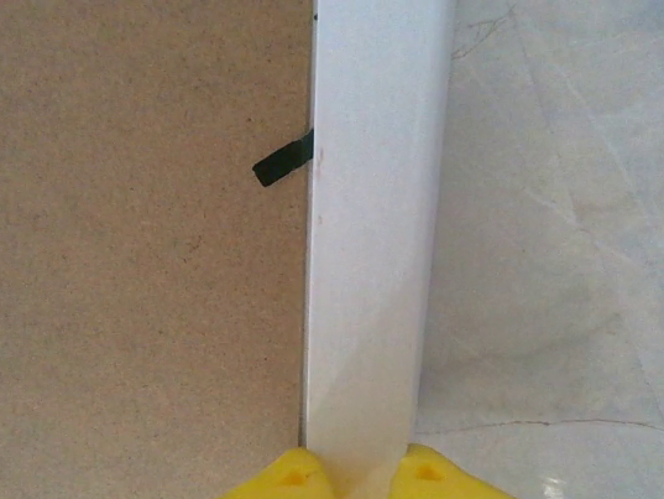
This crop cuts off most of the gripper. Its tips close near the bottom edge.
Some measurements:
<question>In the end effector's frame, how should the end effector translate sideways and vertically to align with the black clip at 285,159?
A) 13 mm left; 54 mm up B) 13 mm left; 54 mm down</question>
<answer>A</answer>
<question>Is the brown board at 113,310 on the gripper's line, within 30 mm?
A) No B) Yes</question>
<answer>A</answer>
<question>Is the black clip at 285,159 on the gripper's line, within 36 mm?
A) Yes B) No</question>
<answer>B</answer>
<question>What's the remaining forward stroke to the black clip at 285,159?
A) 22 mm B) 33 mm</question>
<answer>B</answer>
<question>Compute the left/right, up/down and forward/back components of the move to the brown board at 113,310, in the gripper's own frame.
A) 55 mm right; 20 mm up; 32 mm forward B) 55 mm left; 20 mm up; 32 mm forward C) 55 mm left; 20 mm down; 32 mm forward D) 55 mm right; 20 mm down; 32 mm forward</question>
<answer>B</answer>
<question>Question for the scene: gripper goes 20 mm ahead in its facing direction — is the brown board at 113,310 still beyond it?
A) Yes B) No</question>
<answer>A</answer>
